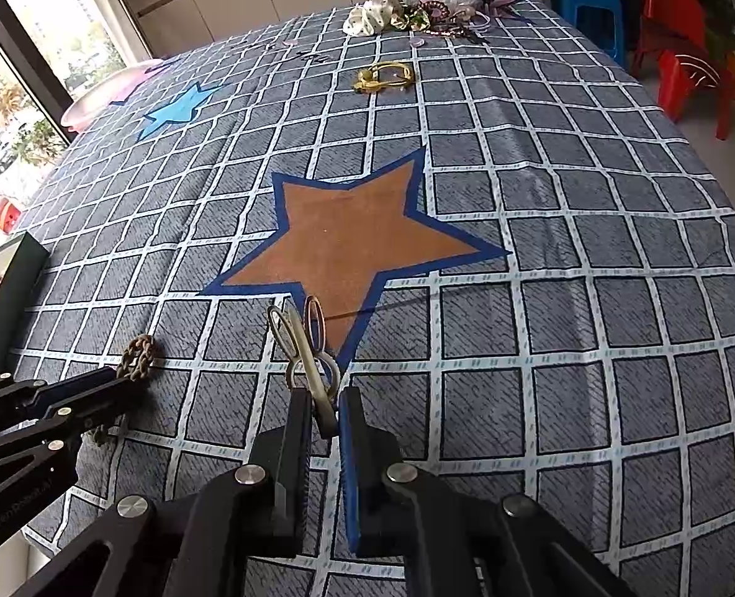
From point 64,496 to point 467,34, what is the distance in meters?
0.554

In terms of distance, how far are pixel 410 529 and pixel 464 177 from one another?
0.200 m

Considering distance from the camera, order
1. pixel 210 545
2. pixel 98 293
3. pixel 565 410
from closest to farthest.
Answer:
pixel 210 545, pixel 565 410, pixel 98 293

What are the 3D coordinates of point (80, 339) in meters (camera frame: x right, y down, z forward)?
(-0.198, 0.028, 0.210)

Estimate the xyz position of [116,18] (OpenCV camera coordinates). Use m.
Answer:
(-0.936, -1.126, 0.946)

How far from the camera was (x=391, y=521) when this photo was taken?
0.070 meters

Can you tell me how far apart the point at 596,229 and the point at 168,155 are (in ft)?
1.180

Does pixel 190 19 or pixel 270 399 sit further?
pixel 190 19

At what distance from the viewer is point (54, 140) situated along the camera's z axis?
0.978 metres

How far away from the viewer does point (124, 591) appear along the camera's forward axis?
0.133 feet

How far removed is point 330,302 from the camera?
0.188m

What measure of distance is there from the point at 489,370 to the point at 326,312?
3.21 inches

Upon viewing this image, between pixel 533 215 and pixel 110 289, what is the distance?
0.921ft

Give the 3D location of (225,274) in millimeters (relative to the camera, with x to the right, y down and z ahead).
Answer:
(-83, -14, 211)

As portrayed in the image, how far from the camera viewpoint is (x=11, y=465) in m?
0.085

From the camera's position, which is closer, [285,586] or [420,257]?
[285,586]

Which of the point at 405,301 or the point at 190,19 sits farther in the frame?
the point at 190,19

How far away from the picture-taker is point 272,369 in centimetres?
17.3

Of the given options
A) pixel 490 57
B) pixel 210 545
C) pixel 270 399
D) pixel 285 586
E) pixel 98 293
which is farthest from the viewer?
pixel 490 57

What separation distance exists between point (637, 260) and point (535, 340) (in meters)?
0.080

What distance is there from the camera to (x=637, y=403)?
131 millimetres

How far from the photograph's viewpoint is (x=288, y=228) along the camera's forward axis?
0.731 ft

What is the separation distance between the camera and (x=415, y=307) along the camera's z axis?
178 millimetres
